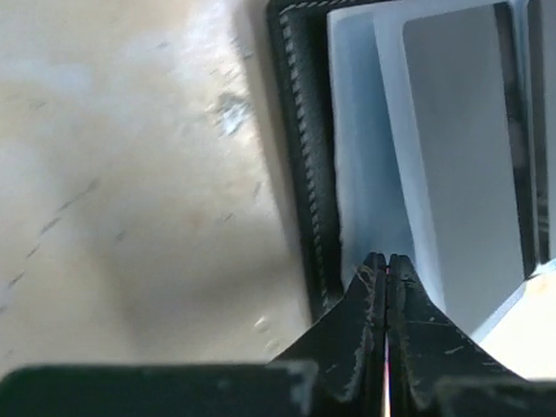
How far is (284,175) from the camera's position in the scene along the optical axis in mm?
139

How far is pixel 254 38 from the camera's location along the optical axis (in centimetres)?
12.9

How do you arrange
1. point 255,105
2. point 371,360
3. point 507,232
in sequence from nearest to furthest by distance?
1. point 371,360
2. point 255,105
3. point 507,232

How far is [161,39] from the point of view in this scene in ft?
0.396

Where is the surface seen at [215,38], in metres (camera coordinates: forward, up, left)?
(0.125, 0.037, 0.013)

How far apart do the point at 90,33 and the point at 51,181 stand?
0.030 m

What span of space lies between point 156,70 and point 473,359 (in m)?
0.085

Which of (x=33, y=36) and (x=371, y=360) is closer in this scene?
(x=371, y=360)

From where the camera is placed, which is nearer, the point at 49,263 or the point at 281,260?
the point at 49,263

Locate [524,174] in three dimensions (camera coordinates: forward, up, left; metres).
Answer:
(0.166, 0.011, -0.077)

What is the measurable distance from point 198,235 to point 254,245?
1.4cm

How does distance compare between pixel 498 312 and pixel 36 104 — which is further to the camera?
pixel 498 312

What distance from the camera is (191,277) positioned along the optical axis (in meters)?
0.133

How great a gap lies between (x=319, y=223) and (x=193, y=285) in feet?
0.108

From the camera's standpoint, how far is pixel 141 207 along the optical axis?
0.411ft

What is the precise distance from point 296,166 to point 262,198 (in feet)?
0.037

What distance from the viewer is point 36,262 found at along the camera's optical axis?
0.389ft

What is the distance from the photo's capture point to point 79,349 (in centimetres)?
12.5

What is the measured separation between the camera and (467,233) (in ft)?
0.523

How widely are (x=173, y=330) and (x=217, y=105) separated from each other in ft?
0.169

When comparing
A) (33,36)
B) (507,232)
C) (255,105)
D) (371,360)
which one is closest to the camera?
(371,360)

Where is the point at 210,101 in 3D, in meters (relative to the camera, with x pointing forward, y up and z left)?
(0.127, 0.023, 0.014)

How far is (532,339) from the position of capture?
0.645 feet
